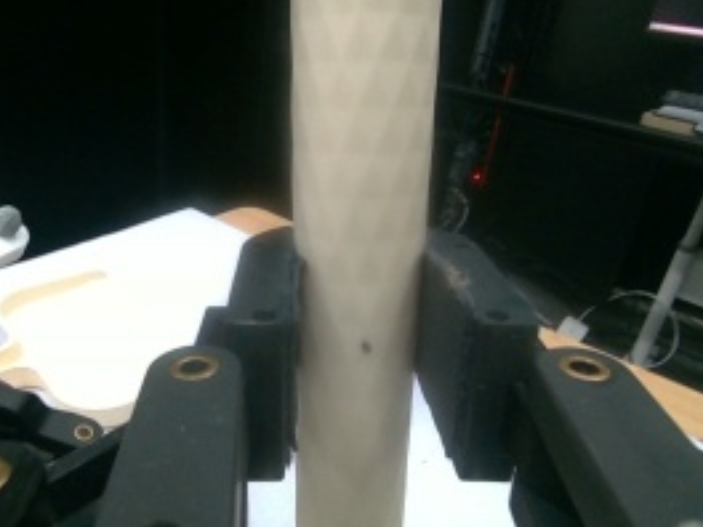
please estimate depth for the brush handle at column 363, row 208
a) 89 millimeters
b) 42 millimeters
a
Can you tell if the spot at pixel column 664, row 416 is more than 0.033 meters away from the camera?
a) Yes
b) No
a
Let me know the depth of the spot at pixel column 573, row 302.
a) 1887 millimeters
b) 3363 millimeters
a
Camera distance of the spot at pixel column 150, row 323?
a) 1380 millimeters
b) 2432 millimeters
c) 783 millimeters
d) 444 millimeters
d
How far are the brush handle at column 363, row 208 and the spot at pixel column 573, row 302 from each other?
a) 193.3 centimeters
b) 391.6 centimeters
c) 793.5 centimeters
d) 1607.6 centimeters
a
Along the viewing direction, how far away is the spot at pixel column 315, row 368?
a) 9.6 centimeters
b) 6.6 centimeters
a
